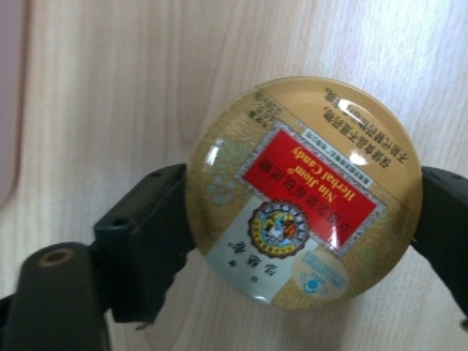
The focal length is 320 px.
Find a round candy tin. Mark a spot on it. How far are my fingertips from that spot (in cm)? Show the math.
Where the fingertips would meet: at (299, 196), depth ≈ 11.4 cm
Round candy tin: at (304, 182), depth ≈ 8.3 cm
Ahead = object depth - fingertip depth = 8.3 - 11.4 = -3.1 cm
Right of the fingertips ≈ -0.1 cm
Down from the fingertips ≈ -0.6 cm
Distance = √(ahead² + right² + down²) = √((-3.1)² + (-0.1)² + (-0.6)²) = 3.2 cm
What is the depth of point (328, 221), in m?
0.085
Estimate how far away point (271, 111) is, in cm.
8.0
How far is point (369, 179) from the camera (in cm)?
8.3
